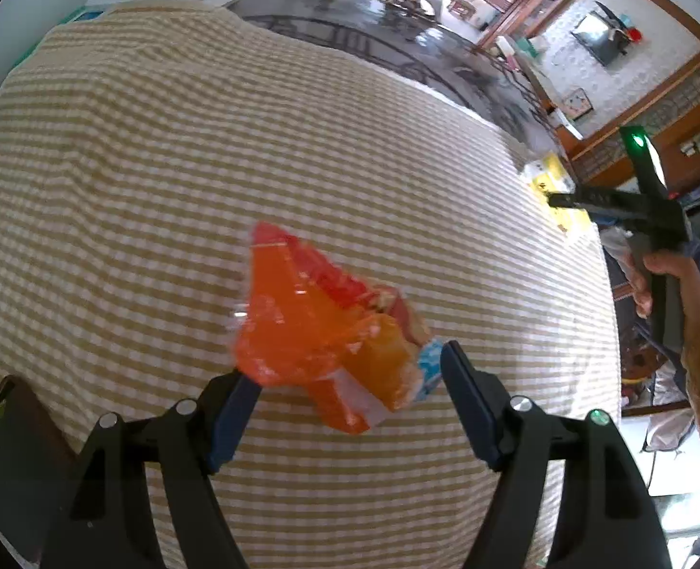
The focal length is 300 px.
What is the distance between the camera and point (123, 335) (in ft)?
0.396

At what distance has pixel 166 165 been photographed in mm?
153

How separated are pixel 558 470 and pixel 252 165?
389 mm

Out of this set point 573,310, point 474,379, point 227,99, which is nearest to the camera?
point 474,379

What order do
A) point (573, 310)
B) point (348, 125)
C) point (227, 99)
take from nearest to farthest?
point (227, 99) < point (348, 125) < point (573, 310)

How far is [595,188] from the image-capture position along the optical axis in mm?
197

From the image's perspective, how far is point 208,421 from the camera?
72mm

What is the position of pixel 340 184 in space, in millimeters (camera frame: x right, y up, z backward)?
(-7, 68, -196)

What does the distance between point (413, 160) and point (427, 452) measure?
22.3cm

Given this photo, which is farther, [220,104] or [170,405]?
[220,104]

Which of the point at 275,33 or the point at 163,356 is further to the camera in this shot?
the point at 275,33

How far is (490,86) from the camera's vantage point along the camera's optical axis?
1.235 feet

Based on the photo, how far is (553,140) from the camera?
41.9 cm

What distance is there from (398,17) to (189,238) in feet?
1.698

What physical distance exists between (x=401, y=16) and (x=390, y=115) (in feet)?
1.162

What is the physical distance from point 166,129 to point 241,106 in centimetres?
6.0

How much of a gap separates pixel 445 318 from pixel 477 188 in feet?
0.458

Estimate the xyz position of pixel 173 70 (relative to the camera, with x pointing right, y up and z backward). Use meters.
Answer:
(-0.140, 0.165, -0.155)

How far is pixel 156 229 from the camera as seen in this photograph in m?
0.142

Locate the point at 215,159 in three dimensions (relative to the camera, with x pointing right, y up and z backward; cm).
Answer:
(-8.8, 8.0, -16.7)

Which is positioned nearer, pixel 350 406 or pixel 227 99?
pixel 350 406

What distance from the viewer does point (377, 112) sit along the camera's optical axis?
0.768 feet

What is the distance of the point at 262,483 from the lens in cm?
12.7
